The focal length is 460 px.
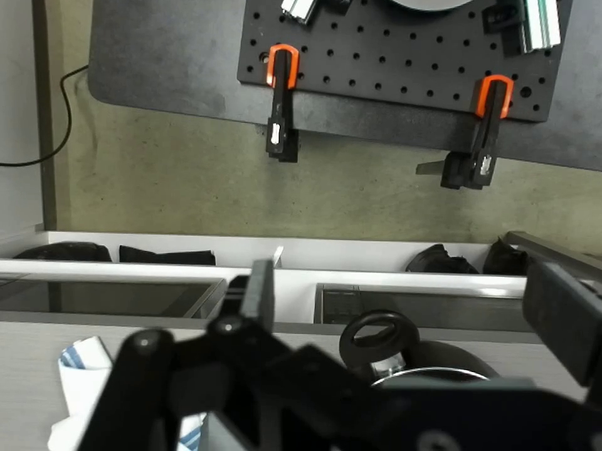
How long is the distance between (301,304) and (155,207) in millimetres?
626

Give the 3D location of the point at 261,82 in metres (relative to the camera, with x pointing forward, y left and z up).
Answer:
(0.488, 0.041, 0.151)

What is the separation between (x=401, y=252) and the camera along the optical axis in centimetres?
117.9

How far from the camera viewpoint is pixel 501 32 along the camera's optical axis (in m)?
0.462

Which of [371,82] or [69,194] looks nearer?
[371,82]

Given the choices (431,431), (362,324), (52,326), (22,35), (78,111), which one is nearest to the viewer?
(431,431)

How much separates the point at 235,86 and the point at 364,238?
2.691 feet

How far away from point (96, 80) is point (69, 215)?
0.922m

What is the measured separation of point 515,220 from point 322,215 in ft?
1.713

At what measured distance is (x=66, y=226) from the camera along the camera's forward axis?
4.343 feet

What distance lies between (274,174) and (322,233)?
0.208 m

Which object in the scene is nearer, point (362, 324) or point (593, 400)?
point (593, 400)

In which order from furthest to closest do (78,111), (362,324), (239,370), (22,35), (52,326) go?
(78,111)
(22,35)
(52,326)
(362,324)
(239,370)

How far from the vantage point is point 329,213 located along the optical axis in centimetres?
126.4

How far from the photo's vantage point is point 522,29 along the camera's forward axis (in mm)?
450

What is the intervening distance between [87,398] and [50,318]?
0.122 metres

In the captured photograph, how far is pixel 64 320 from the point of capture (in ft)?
2.023

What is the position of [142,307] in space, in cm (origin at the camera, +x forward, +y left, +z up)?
(73.5, 25.1, -13.1)

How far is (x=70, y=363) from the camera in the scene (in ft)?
1.899

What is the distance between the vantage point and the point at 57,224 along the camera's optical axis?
1327mm

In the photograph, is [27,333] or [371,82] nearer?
[371,82]

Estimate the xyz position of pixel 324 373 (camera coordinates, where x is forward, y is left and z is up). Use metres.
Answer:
(0.091, -0.005, -0.029)

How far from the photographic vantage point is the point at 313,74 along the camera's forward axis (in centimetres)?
47.9
